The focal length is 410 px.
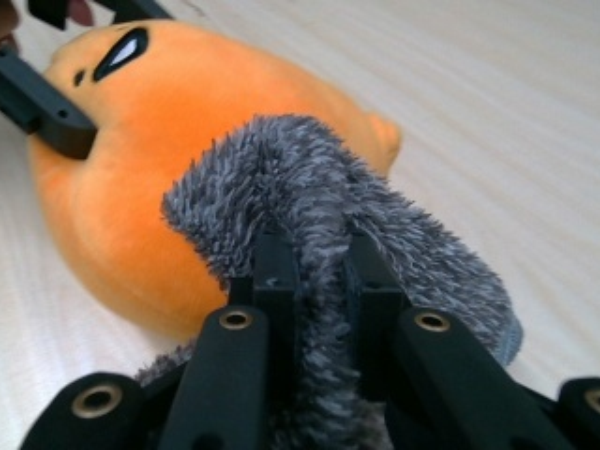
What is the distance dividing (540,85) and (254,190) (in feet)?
0.958

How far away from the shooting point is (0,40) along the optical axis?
0.566ft

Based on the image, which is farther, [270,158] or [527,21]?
[527,21]

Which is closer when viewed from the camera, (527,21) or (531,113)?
(531,113)

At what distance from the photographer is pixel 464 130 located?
0.271 m

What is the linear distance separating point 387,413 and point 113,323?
0.142 m

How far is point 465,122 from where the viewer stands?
0.906 feet

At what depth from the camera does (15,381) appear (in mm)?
158

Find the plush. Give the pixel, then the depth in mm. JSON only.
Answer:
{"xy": [154, 141], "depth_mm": 129}

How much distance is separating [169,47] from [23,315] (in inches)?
5.41

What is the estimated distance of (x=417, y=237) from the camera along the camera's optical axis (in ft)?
0.356

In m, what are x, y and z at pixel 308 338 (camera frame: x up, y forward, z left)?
(-0.022, 0.080, -0.002)

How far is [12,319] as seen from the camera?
174 millimetres

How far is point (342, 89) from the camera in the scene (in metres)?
0.294

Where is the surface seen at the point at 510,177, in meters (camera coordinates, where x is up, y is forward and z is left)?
(0.028, 0.247, -0.122)

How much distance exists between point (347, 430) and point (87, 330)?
0.473 feet

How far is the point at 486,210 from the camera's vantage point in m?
0.229

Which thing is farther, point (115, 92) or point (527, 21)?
point (527, 21)
